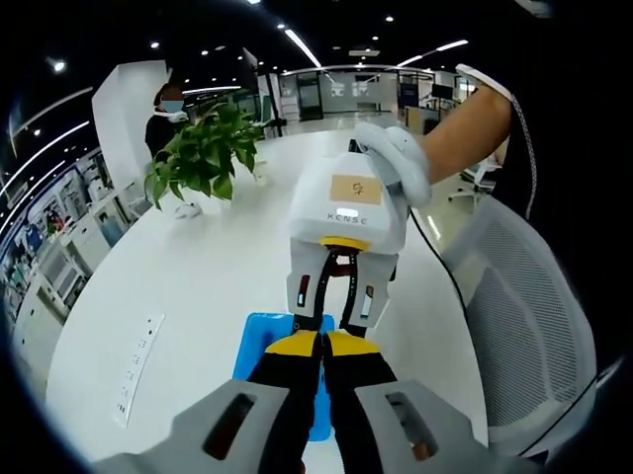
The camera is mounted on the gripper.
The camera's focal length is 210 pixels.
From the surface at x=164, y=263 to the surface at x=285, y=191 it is 45.4 centimeters.
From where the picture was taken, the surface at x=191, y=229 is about 58.1 centimeters away.
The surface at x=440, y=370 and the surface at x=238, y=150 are 65.5 centimeters apart.
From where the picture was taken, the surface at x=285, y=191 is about 69.5 centimeters away.
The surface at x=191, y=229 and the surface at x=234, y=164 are 66.2 centimeters apart.
